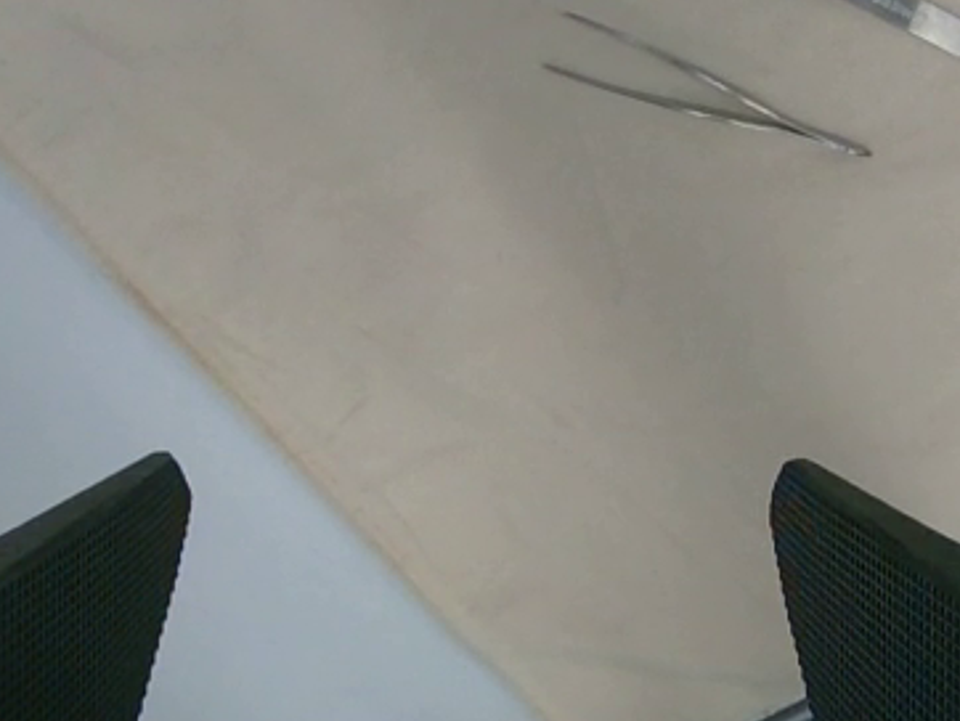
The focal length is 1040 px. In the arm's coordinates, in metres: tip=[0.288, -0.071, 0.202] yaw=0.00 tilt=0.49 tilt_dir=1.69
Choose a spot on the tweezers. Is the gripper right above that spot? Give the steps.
Tweezers: pixel (751, 112)
Where the gripper would land: (518, 180)
Offset right in the picture ≈ 0.070 m
Offset up in the picture ≈ 0.022 m
Picture right, in the arm's axes = (cos(yaw), sin(yaw)) = (cos(0.00), sin(0.00)) = (1.000, 0.000)
Picture up, in the arm's axes = (-sin(yaw), cos(yaw)) = (0.000, 1.000)
Move = offset right × picture right + offset up × picture up = 0.070 × (1.000, 0.000) + 0.022 × (0.000, 1.000) = (0.070, 0.022) m
Target = tip + move = (0.288, -0.071) + (0.070, 0.022) = (0.358, -0.049) m
Distance to move = √(0.070² + 0.022²) = 0.073 m
Lined up (within 0.02 m)? 0.073 ≥ 0.02, so no
